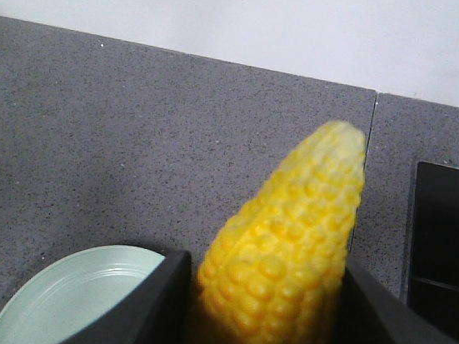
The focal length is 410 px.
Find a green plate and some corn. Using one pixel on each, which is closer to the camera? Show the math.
Green plate: pixel (72, 293), depth ~ 39.8 cm
Corn: pixel (264, 304), depth ~ 9.0 cm
Depths: 9.0 < 39.8
Closer: corn
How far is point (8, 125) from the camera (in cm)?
52.9
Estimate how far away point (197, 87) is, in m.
0.567
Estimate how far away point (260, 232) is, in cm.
9.9
